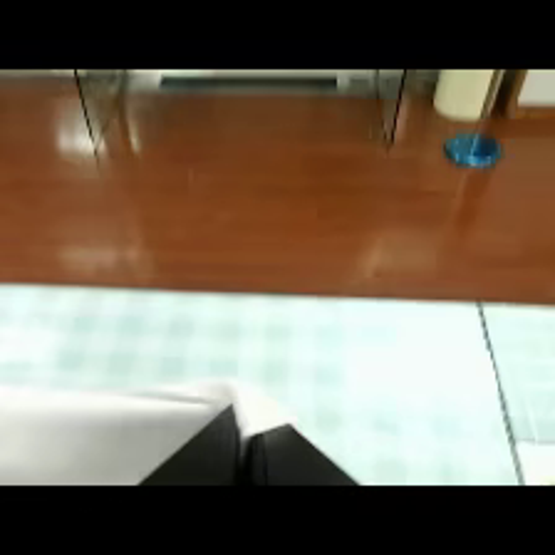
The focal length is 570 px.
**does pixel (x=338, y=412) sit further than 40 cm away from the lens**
yes

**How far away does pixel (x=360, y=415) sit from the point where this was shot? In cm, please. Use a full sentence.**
Along the camera's viewing axis, pixel (x=360, y=415) is 77 cm out.

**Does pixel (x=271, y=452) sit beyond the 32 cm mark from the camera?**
no

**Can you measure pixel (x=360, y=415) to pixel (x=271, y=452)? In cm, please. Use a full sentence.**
The segment joining pixel (x=360, y=415) and pixel (x=271, y=452) has a length of 64 cm.

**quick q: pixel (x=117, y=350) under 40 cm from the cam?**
no

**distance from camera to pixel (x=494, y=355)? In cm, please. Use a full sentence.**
From where the picture was taken, pixel (x=494, y=355) is about 83 cm away.

